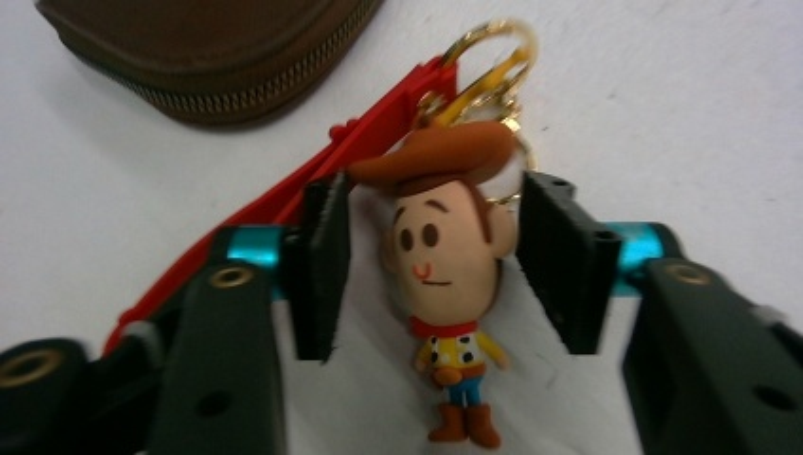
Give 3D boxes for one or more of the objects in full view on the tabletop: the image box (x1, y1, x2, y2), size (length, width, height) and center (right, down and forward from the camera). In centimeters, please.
1. cowboy figurine keychain: [347, 83, 523, 449]; [9.4, 4.2, 2.1]; [0.8, 0.3, 10.5] cm

